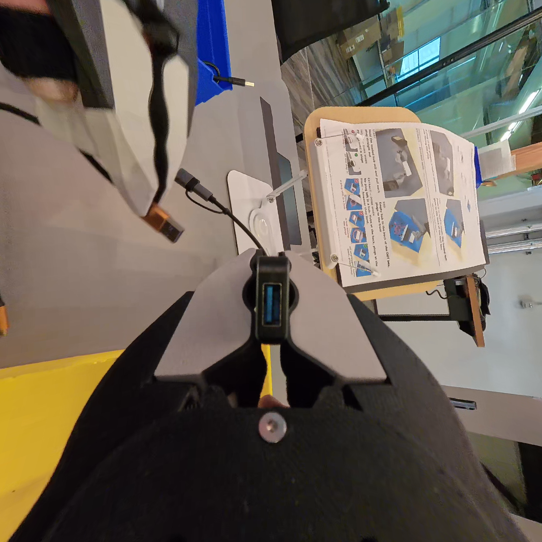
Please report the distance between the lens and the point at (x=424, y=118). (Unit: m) 4.464
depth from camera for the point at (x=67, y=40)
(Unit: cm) 9.3
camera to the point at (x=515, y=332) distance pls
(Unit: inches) 133.8
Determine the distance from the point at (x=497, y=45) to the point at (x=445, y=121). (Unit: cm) 109.1
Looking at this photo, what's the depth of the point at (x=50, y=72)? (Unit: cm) 9.7
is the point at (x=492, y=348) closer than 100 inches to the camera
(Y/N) N
